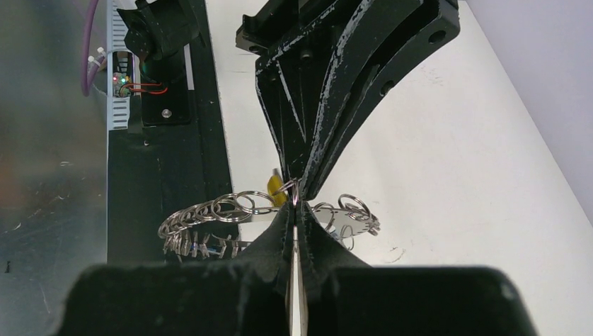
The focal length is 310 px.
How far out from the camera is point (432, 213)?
52.4 centimetres

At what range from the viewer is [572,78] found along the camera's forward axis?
617mm

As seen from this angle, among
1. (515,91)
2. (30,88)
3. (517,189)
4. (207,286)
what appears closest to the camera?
(207,286)

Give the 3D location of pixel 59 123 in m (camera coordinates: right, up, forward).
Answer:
(-0.331, 0.062, 0.426)

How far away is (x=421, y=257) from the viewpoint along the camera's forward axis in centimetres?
48.6

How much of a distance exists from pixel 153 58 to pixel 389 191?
41.5 cm

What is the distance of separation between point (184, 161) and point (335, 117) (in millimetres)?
345

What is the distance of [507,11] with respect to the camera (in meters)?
0.721

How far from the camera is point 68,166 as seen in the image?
0.407m

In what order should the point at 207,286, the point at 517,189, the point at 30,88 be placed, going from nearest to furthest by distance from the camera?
the point at 207,286
the point at 30,88
the point at 517,189

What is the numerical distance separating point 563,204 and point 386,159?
1.326 feet

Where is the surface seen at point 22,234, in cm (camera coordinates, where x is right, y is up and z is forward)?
(-32.8, -8.0, 36.4)

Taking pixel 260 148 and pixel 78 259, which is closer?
pixel 78 259

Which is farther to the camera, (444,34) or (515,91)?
(515,91)

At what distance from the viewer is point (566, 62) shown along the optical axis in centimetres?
62.2

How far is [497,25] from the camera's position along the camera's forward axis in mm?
747

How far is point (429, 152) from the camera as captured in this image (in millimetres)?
578

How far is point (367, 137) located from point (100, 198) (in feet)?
1.400

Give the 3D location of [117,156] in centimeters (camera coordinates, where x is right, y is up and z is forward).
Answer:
(-25.1, 1.6, 42.7)

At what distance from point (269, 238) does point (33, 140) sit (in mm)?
469

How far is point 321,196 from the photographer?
1.585ft

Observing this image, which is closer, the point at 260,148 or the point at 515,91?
the point at 260,148

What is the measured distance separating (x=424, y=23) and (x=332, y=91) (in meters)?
0.051
